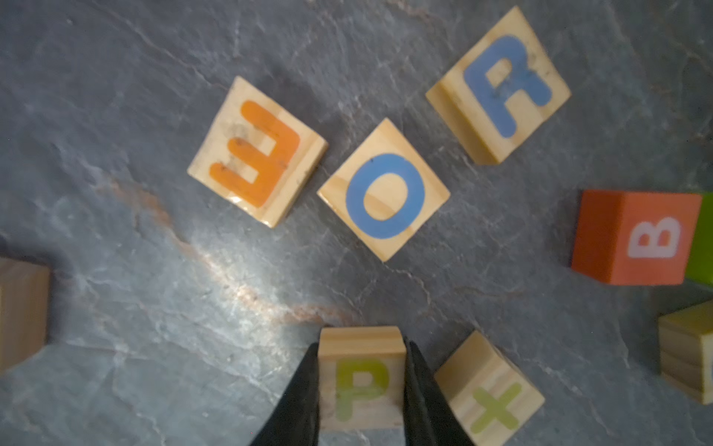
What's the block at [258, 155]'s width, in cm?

2.9 cm or so.

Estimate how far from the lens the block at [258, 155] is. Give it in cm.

About 7.1 cm.

